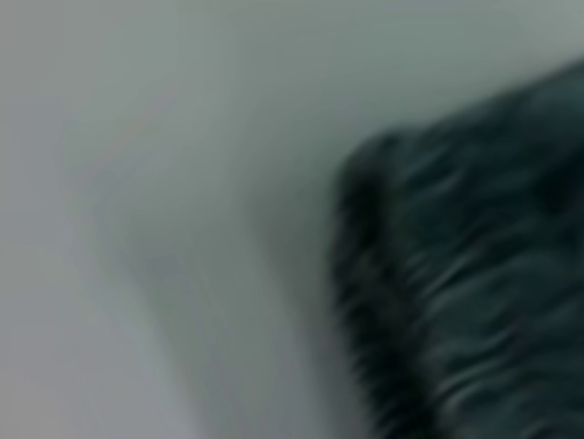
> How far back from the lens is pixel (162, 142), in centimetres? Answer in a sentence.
Seen from the camera, pixel (162, 142) lies at a depth of 27.6 centimetres.
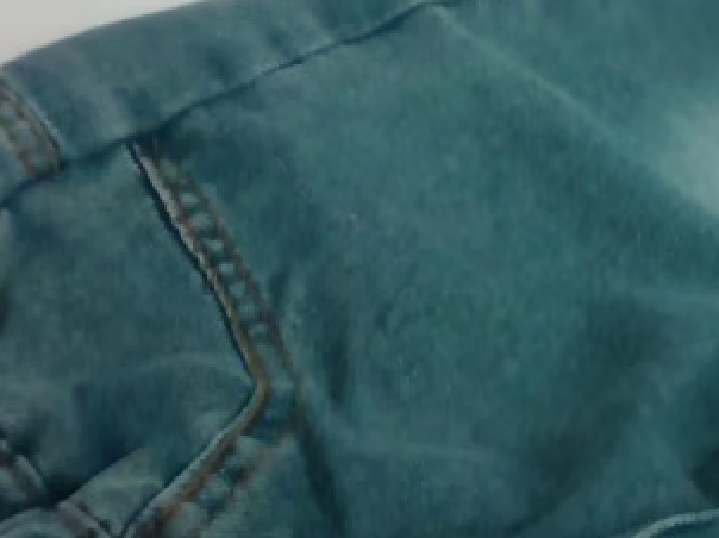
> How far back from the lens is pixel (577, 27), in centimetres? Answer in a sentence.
Seen from the camera, pixel (577, 27) lies at a depth of 40.8 centimetres.
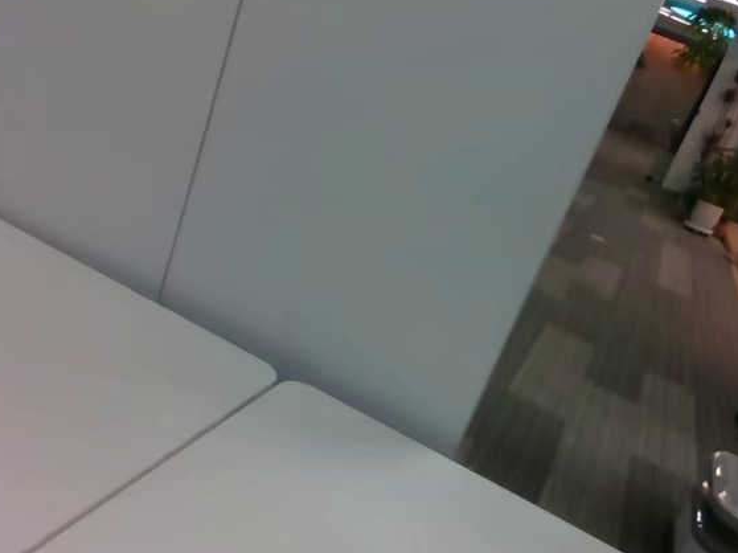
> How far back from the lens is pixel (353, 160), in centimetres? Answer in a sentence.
Seen from the camera, pixel (353, 160) lies at a depth of 82.4 centimetres.
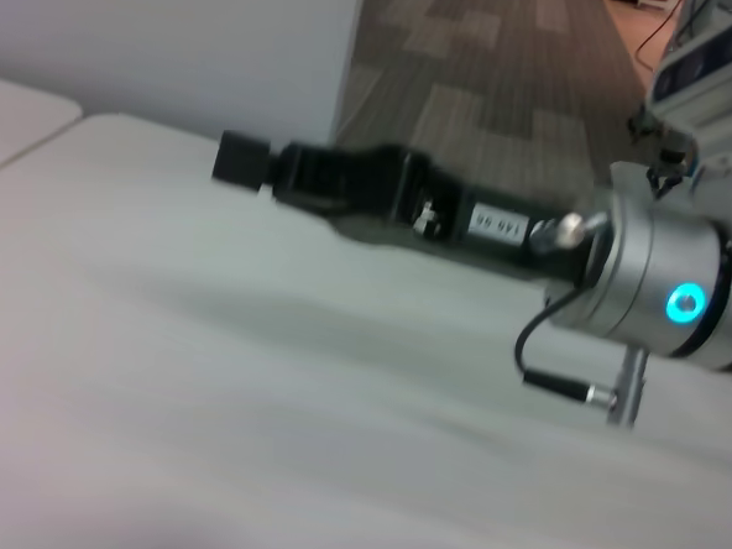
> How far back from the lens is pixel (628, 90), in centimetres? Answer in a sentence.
Seen from the camera, pixel (628, 90) lies at a depth of 367.5 centimetres.
